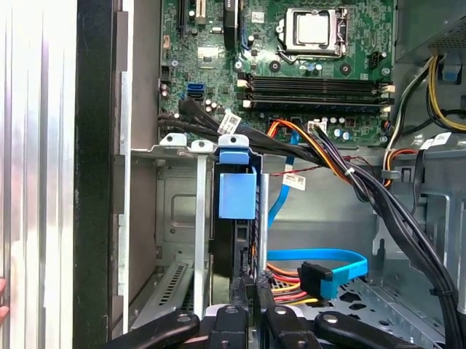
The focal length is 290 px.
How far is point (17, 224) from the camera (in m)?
0.323
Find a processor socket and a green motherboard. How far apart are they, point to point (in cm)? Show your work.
Processor socket: at (311, 33), depth ≈ 29.6 cm
Green motherboard: at (196, 57), depth ≈ 30.0 cm
Difference in the image plane ≈ 12.1 cm
Depth difference = 30.0 - 29.6 = 0.4 cm
Distance = sqrt(difference in the image plane^2 + depth difference^2) = sqrt(12.1^2 + 0.4^2) = 12.1 cm
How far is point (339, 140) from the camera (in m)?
0.305
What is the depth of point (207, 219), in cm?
17.0
